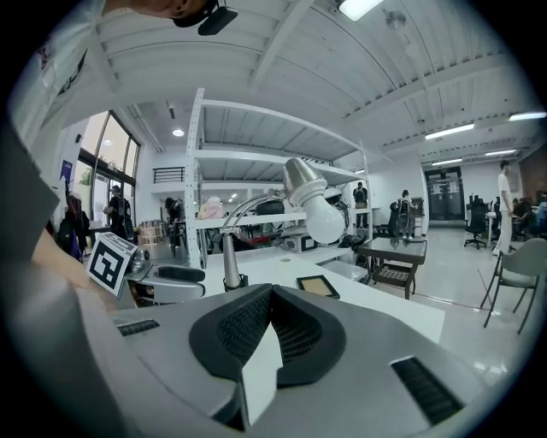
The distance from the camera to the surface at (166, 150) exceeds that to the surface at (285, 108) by 3.17 m.
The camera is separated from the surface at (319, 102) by 1.64 m.
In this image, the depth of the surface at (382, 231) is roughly 2.13 m.
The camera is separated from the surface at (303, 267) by 0.62 m.
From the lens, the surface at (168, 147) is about 4.99 m away.
